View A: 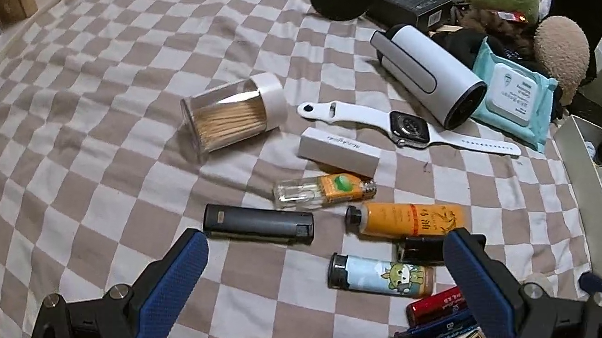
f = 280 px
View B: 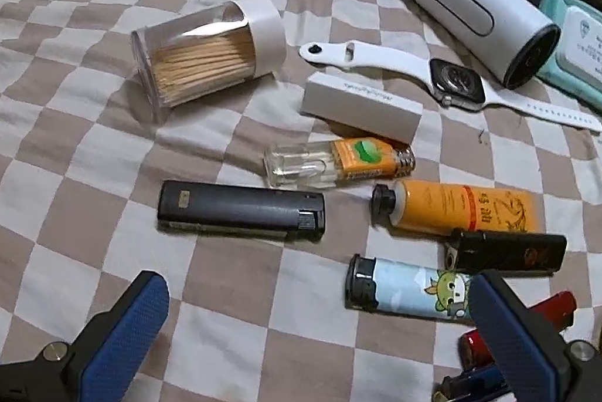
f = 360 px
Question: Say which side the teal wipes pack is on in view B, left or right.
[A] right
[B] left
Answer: A

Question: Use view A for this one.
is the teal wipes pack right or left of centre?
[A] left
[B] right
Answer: B

